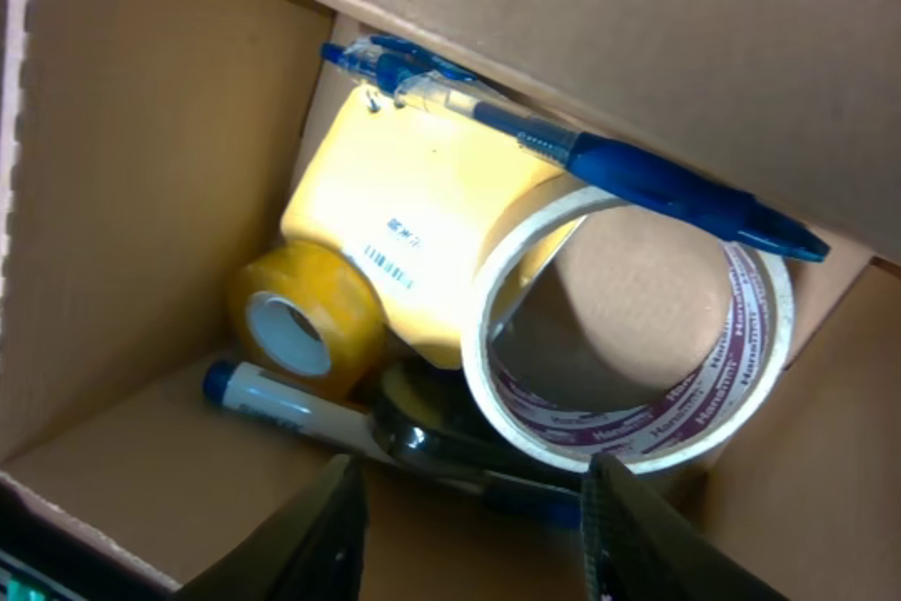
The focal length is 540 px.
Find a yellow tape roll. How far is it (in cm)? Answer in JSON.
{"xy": [304, 308], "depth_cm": 17.8}
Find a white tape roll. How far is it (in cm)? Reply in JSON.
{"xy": [656, 434], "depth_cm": 16.5}
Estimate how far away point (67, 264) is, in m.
0.131
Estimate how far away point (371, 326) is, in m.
0.186
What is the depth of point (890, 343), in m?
0.131
